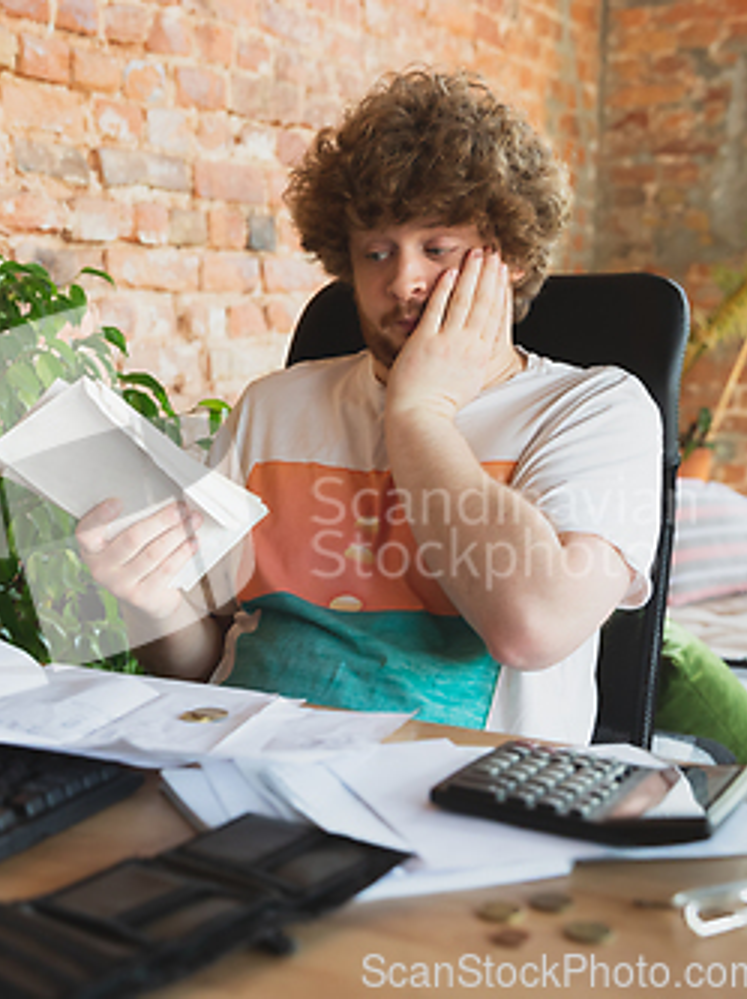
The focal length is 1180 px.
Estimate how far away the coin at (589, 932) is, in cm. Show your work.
Edge pixels: (561, 930), (611, 930)
True span ≈ 2.5 cm
Apparent span = 611 − 561 = 50 px
Depth = focal length × true span ÷ apparent span = 1180 × 2.5 ÷ 50 = 59.0 cm
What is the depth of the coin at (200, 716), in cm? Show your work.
Edge pixels: (178, 715), (228, 715)
True span ≈ 3.8 cm
Apparent span = 228 − 178 = 50 px
Depth = focal length × true span ÷ apparent span = 1180 × 3.8 ÷ 50 = 89.7 cm
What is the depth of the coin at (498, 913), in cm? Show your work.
Edge pixels: (474, 911), (522, 911)
True span ≈ 2.5 cm
Apparent span = 522 − 474 = 48 px
Depth = focal length × true span ÷ apparent span = 1180 × 2.5 ÷ 48 = 61.5 cm
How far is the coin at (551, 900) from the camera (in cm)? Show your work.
Edge pixels: (525, 902), (572, 902)
True span ≈ 2.4 cm
Apparent span = 572 − 525 = 47 px
Depth = focal length × true span ÷ apparent span = 1180 × 2.4 ÷ 47 = 60.3 cm
